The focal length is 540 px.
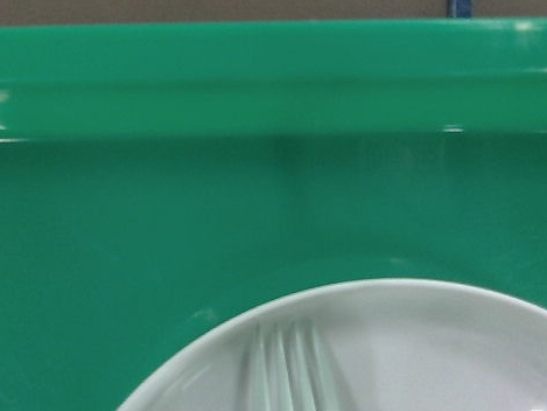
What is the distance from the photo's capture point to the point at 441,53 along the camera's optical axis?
0.422ft

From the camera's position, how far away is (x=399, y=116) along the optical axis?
0.504 ft

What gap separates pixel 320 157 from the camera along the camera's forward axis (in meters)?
0.161

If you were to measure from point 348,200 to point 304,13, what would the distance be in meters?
0.058

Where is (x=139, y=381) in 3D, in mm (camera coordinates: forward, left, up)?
(162, 40, -52)

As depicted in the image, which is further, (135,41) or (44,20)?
(44,20)

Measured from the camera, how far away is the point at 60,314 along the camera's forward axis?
0.525ft

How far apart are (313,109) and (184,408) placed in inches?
3.50

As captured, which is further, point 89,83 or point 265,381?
point 265,381

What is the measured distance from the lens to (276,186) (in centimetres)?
16.1

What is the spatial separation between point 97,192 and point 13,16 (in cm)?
5.9

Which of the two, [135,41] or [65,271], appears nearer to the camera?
[135,41]

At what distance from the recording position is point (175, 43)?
126 millimetres

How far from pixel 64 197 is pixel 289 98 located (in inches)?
2.87

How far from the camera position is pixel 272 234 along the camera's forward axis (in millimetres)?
161

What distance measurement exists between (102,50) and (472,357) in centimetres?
12.9

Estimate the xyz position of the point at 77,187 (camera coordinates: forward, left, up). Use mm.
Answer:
(159, 58, 5)

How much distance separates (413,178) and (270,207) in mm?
44

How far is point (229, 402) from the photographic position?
0.153 meters

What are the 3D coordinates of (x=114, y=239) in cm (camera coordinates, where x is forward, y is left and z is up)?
(16.0, 4.7, -1.0)

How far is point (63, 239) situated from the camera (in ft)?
0.522
